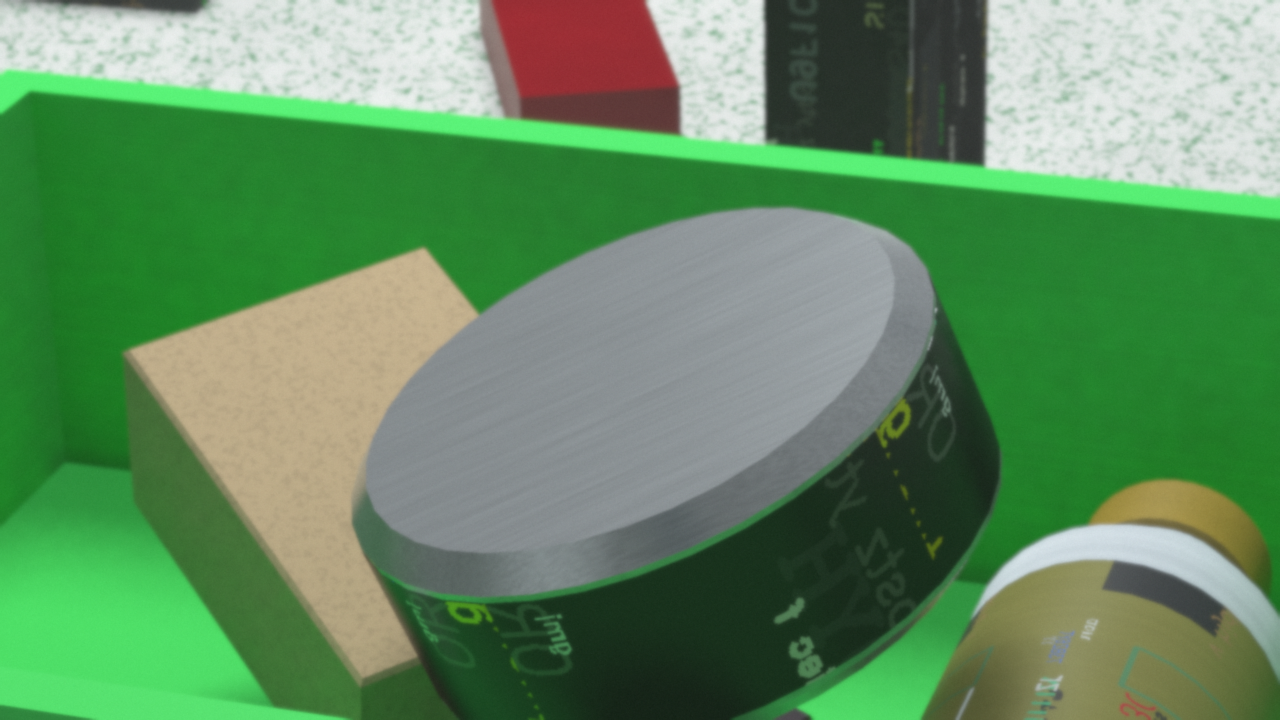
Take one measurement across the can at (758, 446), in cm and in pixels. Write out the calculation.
Actual span ≈ 8.3 cm
Edges: (400, 622), (960, 348)
Apparent span = √((960 − 400)² + (622 − 348)²) = 623 px
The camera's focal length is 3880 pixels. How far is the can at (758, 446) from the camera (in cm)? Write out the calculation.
Distance = focal length × actual span ÷ apparent span = 3880 × 8.3 ÷ 623 = 51.7 cm
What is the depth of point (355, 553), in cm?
56.3
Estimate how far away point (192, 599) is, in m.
0.653
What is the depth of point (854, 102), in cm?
72.7
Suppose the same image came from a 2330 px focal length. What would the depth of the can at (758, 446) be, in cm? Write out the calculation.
Distance = focal length × actual span ÷ apparent span = 2330 × 8.3 ÷ 623 = 31.0 cm
